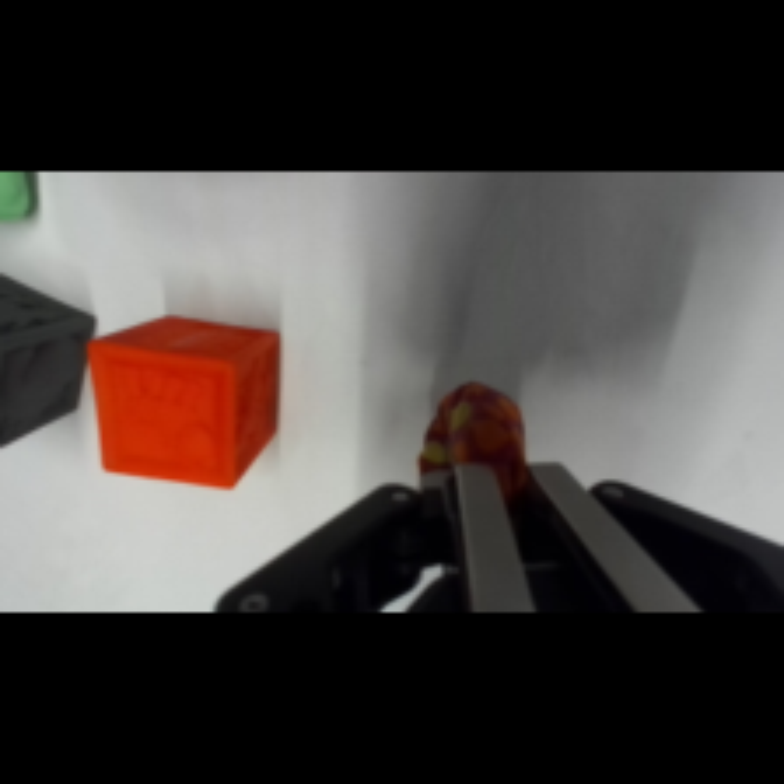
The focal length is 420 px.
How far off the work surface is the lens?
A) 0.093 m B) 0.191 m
B
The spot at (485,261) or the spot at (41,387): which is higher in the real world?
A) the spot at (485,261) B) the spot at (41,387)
B
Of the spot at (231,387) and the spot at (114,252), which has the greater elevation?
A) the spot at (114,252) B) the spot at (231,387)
B
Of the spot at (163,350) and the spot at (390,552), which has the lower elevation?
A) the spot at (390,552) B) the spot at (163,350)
B
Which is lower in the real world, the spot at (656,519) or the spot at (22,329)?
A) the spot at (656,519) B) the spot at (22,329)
B
